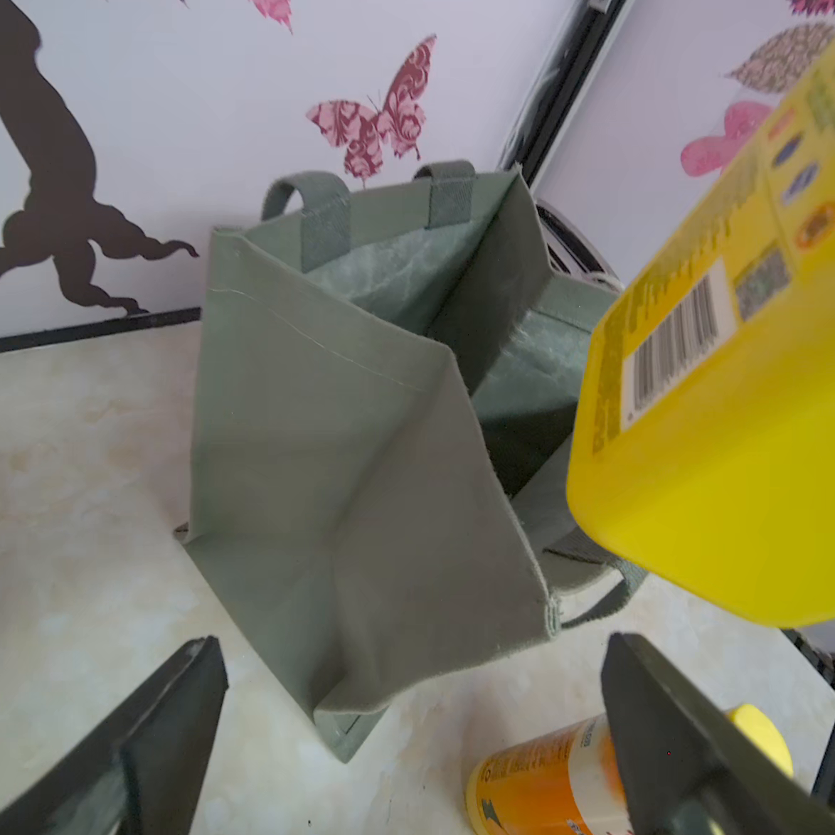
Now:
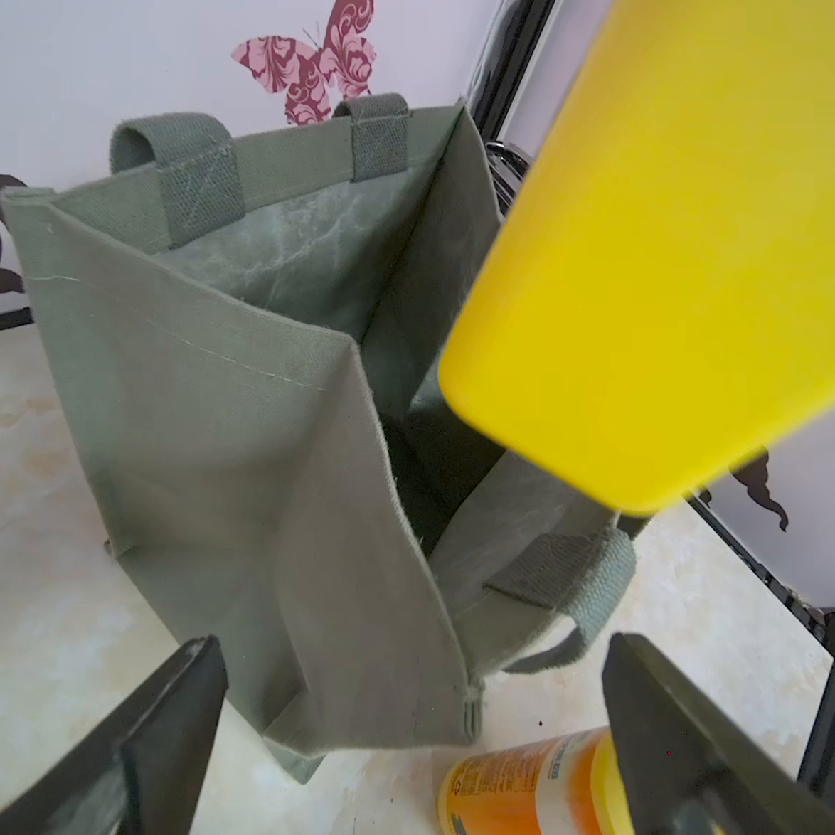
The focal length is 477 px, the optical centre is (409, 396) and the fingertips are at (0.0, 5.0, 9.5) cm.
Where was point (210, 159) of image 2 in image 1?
[334, 208]
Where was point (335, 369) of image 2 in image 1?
[434, 373]
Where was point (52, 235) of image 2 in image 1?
[237, 259]
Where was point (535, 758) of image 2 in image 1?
[567, 734]
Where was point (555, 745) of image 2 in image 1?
[584, 723]
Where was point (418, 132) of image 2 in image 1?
[480, 192]
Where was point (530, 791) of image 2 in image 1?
[564, 761]
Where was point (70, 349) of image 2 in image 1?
[220, 349]
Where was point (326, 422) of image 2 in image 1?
[420, 417]
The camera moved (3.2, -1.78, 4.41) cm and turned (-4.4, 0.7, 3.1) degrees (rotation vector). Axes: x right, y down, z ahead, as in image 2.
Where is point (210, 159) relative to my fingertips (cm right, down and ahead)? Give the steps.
Same point in image 1: (334, 208)
Lens distortion: small
With the camera's turn undone = (334, 208) rotated by (4.4, -0.7, -3.1) degrees = (314, 169)
Parallax in x = 314 - 210 = 104 px
Pixels from centre = 314 - 409 = -95 px
Depth = (focal length * move right - pixels from centre * move ahead) / parallax = (477 * 3.2 - (-95) * 4.41) / 104 = (1526.4 - (-418.95)) / 104 = 1945.35 / 104 = 18.7 cm
Right of the camera ~ -7.9 cm
Down from the camera ~ -8.8 cm
Offset = (right, down, depth) - fingertips = (-7.9, -8.8, 18.7) - (0.0, 5.0, 9.5) = (-7.9, -13.8, 9.2) cm
Between the fingers? no
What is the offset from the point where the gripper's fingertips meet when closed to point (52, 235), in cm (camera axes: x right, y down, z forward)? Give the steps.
Same point in image 1: (237, 259)
Lens distortion: small
With the camera's turn undone = (237, 259) rotated by (4.4, -0.7, -3.1) degrees = (218, 228)
Parallax in x = 218 - 52 = 166 px
Pixels from centre = 218 - 409 = -191 px
Depth = (focal length * move right - pixels from centre * move ahead) / parallax = (477 * 3.2 - (-191) * 4.41) / 166 = (1526.4 - (-842.31)) / 166 = 2368.71 / 166 = 14.3 cm
Right of the camera ~ -10.7 cm
Down from the camera ~ -4.5 cm
Offset = (right, down, depth) - fingertips = (-10.7, -4.5, 14.3) - (0.0, 5.0, 9.5) = (-10.7, -9.5, 4.8) cm
Between the fingers? no
